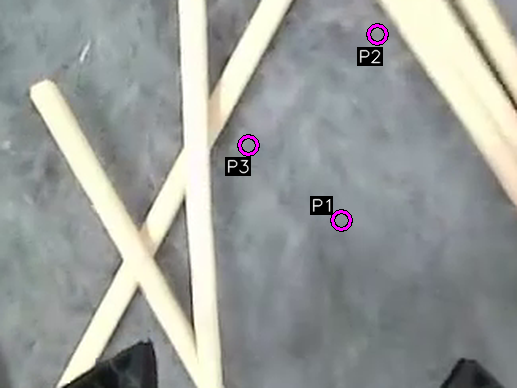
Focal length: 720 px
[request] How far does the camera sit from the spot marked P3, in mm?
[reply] 174 millimetres
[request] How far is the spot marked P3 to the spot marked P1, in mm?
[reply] 30 millimetres
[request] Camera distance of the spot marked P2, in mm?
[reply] 174 millimetres
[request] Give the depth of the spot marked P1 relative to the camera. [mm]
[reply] 182 millimetres
